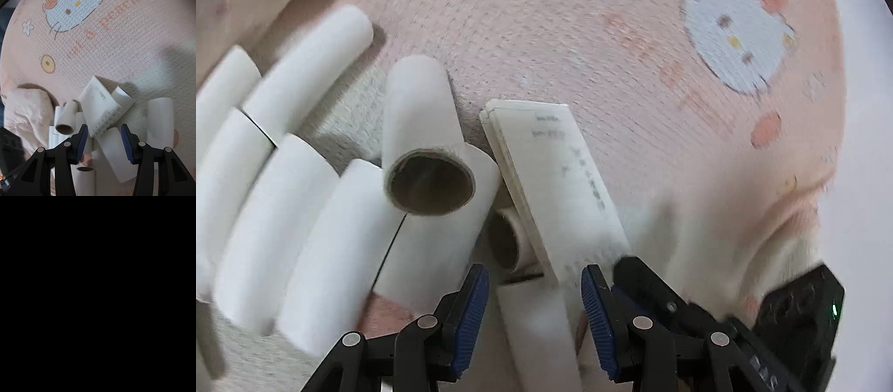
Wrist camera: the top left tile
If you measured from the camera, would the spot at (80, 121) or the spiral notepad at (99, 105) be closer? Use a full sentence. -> Of the spot at (80, 121) and the spiral notepad at (99, 105), nearest the camera position is the spiral notepad at (99, 105).
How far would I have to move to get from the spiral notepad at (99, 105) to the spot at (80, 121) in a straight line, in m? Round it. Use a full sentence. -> The spot at (80, 121) lies at a distance from the spiral notepad at (99, 105) of about 0.08 m.
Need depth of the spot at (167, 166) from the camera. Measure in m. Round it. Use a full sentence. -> Along the camera's viewing axis, the spot at (167, 166) is 0.04 m out.
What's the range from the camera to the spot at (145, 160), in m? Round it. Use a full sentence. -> The camera sees the spot at (145, 160) at a depth of 0.05 m.
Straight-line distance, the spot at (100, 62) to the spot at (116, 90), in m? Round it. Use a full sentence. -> The spot at (100, 62) and the spot at (116, 90) sit about 0.08 m from each other.
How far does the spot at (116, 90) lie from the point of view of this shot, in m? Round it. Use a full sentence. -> The z-distance from the camera to the spot at (116, 90) is 0.16 m.
